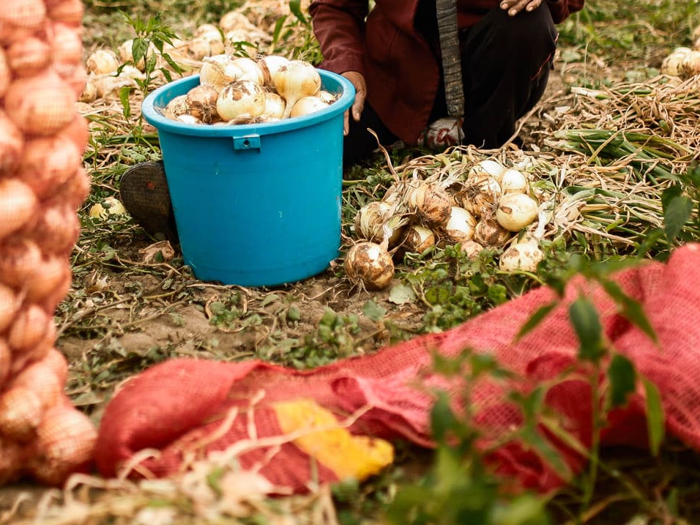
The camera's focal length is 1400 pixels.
The blue plastic bucket measures 35 cm across.
The distance from the camera to the blue plastic bucket is 212 cm.
